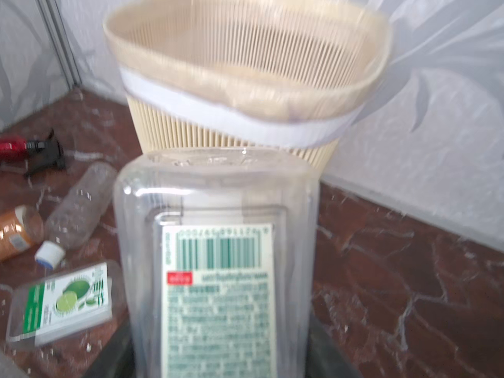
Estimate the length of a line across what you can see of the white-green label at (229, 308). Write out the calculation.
Physical size ≈ 2.7 cm
Endpoints: (162, 310), (274, 308)
Size in pixels = √((274 - 162)² + (310 - 308)²) = 112 px
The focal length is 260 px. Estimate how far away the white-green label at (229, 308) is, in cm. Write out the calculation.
Depth = focal length · physical size / size in pixels = 260 · 2.7 / 112 = 6.3 cm
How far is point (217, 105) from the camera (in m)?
0.187
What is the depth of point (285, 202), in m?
0.063
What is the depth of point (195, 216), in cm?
6.1
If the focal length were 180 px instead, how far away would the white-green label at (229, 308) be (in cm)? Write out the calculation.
Depth = focal length · physical size / size in pixels = 180 · 2.7 / 112 = 4.3 cm
